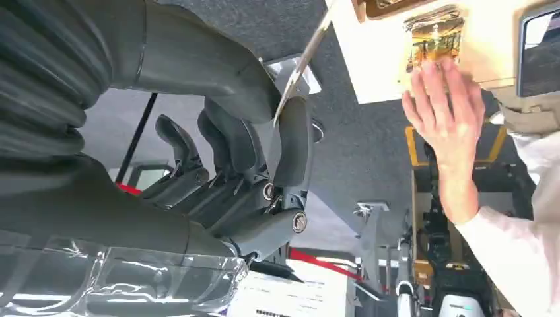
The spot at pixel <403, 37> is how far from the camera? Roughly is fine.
The camera is 39 cm from the spot at pixel <403, 37>.
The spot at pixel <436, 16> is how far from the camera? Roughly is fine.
The camera is 35 cm from the spot at pixel <436, 16>.
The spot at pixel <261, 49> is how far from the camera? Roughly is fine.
The camera is 145 cm from the spot at pixel <261, 49>.
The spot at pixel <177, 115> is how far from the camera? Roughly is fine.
The camera is 187 cm from the spot at pixel <177, 115>.
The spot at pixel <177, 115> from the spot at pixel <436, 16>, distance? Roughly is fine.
My estimate is 175 cm.
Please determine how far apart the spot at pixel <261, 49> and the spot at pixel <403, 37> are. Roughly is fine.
Roughly 116 cm.
